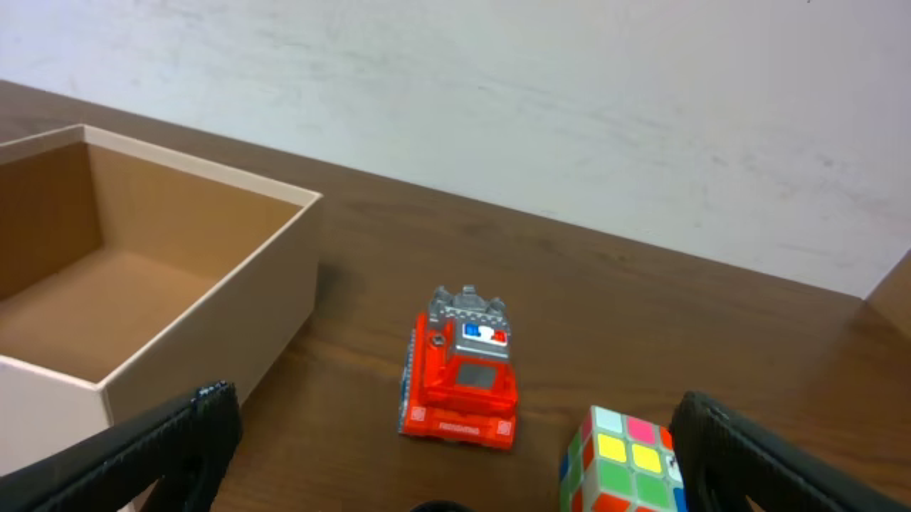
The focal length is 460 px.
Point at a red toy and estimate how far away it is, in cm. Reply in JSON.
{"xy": [460, 396], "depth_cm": 26.6}
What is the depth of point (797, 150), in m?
0.541
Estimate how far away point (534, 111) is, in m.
0.550
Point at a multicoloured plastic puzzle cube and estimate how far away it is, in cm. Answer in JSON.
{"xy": [618, 464], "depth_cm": 22.8}
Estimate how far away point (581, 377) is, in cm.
36.7
